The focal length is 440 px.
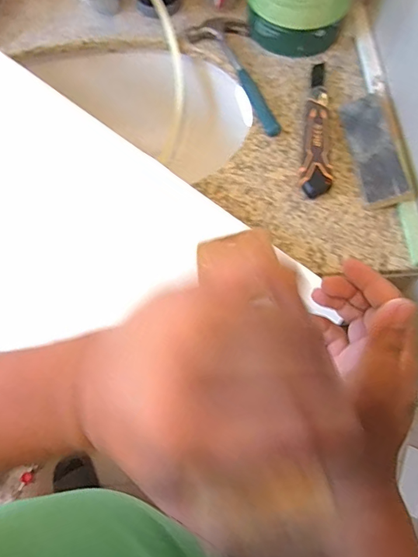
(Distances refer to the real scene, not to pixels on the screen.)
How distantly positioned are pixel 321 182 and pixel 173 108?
1.109 feet

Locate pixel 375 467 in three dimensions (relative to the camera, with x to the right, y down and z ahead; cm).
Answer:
(10.2, 11.6, 26.7)

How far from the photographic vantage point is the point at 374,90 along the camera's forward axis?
65.9 centimetres

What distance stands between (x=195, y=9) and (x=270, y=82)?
0.213 m

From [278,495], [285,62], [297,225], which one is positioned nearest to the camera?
[278,495]

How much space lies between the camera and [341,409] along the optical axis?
0.159m

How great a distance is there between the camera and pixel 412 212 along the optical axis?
58.6 centimetres

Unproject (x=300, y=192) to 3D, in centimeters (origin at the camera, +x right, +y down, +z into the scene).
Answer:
(12.9, -12.1, 61.2)

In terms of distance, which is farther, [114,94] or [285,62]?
[114,94]

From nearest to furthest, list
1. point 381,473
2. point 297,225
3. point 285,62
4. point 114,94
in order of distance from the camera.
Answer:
1. point 381,473
2. point 297,225
3. point 285,62
4. point 114,94

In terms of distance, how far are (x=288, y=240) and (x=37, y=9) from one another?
596 mm

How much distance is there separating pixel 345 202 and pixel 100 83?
48.3 centimetres

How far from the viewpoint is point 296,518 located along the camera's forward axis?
14.8cm

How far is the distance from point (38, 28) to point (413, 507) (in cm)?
143.6

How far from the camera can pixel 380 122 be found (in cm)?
62.1

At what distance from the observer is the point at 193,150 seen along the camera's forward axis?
84.8 centimetres

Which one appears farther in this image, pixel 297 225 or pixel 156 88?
pixel 156 88

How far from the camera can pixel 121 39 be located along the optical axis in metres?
0.745

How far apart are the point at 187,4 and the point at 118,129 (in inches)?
9.64

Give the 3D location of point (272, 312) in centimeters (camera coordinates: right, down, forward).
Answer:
(2.5, 1.3, 17.1)

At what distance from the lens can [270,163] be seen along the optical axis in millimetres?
634

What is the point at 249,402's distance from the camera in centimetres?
15.3

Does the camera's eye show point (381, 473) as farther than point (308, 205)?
No
